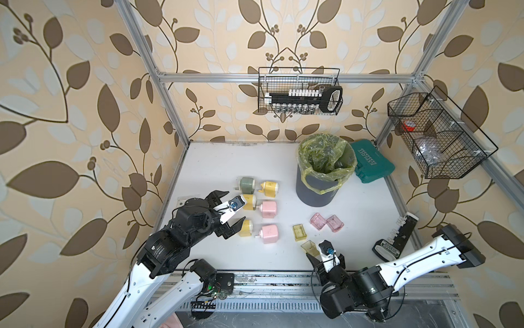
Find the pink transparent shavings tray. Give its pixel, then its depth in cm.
(316, 219), 91.4 cm
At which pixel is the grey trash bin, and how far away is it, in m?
(312, 198), 0.981 m
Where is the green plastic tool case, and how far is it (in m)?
(373, 164), 1.056 m
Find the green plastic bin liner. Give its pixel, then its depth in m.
(325, 160), 0.905 m
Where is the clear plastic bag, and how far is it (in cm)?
(429, 149), 73.7 cm
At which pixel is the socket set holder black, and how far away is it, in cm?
(327, 99), 84.8 cm
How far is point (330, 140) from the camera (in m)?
0.85
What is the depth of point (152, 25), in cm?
79.3
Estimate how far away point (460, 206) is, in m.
0.75
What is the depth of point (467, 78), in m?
0.70
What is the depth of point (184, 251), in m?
0.45
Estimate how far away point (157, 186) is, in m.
0.97
